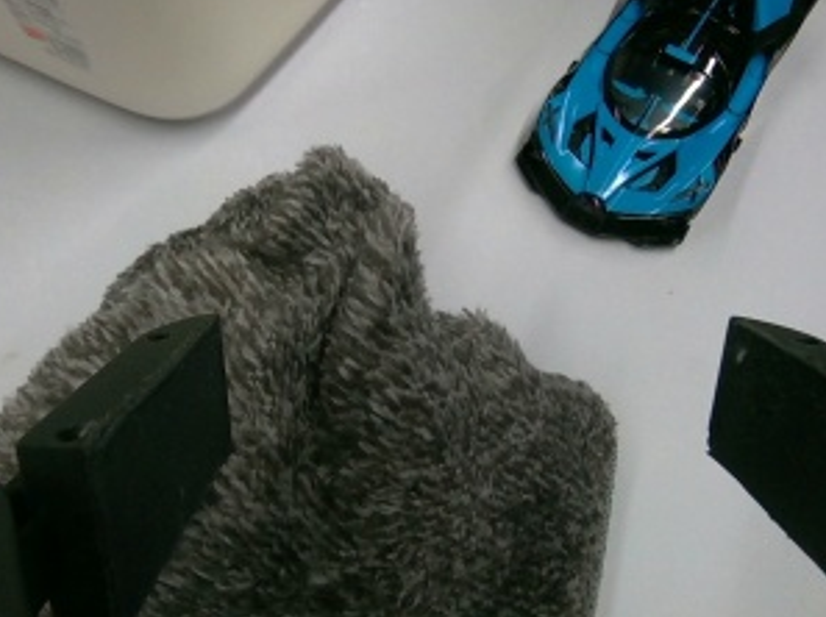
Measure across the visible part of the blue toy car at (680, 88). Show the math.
Real size ≈ 6.2 cm
Edge pixels: (597, 42), (743, 123)
Size in the image = √((743 − 597)² + (123 − 42)²) = 167 px
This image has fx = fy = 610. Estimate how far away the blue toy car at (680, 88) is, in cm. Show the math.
Distance from the camera = focal length × real size ÷ size in the image = 610 × 6.2 ÷ 167 = 22.6 cm
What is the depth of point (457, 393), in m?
0.119
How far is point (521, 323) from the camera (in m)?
0.202
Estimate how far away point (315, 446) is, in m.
0.120
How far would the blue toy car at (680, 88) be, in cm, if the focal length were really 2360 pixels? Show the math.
Distance from the camera = focal length × real size ÷ size in the image = 2360 × 6.2 ÷ 167 = 87.6 cm
